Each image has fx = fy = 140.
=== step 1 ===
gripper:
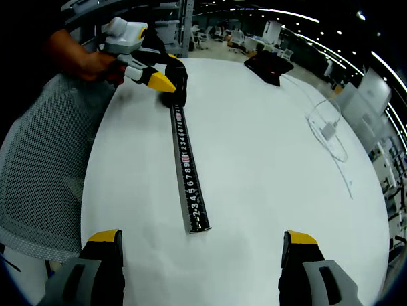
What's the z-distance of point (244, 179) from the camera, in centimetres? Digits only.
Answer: 20.5
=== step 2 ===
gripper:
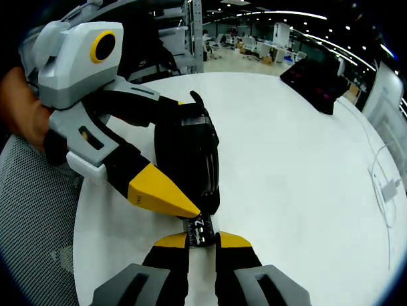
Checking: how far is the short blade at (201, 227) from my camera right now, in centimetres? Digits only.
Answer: 10.7
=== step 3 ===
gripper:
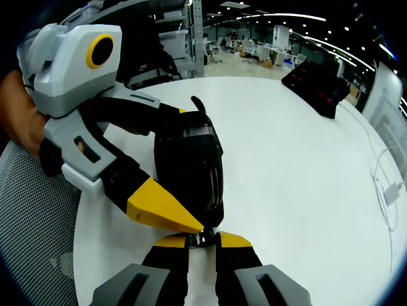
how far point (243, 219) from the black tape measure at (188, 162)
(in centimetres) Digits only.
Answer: 9.1
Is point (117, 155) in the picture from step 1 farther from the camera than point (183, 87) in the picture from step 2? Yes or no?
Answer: No.
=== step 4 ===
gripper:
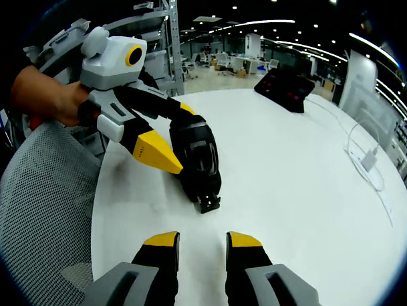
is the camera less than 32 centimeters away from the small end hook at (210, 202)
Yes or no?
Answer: Yes.
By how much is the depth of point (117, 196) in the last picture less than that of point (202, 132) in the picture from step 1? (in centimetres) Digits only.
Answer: 6.6
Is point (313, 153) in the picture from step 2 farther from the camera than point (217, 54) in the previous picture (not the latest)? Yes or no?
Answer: No.
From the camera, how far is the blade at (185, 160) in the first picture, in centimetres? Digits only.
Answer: 20.5
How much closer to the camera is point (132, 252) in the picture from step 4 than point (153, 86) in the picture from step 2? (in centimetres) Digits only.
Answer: 27.2
